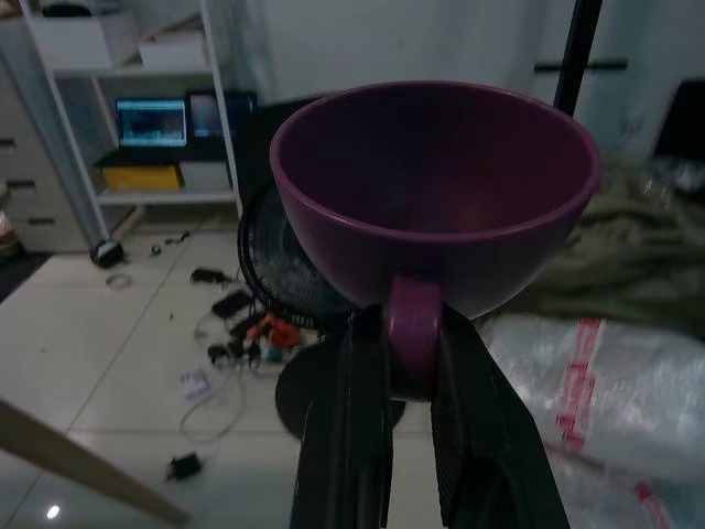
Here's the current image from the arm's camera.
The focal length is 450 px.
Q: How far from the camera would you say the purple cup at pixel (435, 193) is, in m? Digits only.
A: 0.167
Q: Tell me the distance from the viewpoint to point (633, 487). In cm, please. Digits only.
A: 77.1
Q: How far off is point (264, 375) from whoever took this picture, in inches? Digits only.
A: 44.0
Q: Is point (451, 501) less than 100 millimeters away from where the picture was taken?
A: Yes.
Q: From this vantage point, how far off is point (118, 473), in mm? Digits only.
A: 688
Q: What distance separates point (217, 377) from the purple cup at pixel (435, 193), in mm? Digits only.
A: 1078
